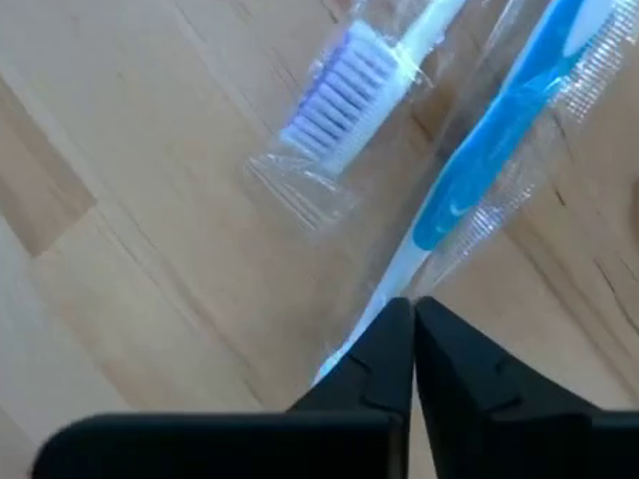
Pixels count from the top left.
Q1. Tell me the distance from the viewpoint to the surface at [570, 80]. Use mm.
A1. 85

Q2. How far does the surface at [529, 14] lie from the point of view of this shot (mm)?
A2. 87

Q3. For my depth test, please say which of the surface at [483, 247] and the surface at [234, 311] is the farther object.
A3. surface at [234, 311]

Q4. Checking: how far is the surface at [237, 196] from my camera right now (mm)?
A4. 117

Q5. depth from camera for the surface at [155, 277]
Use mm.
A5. 131

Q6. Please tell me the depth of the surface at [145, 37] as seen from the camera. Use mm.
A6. 115

